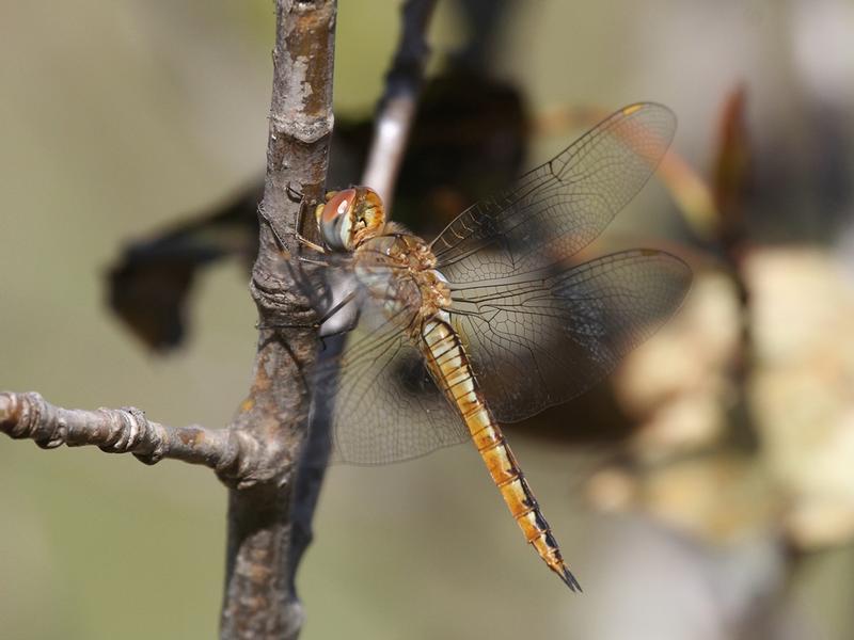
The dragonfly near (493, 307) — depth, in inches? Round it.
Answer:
6 in
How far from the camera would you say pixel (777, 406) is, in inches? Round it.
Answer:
7 in
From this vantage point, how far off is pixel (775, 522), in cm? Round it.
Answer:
18 cm
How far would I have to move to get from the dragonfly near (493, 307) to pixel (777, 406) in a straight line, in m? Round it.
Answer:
0.05 m
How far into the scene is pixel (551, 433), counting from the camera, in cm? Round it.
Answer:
19 cm
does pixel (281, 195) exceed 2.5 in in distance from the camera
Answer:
Yes
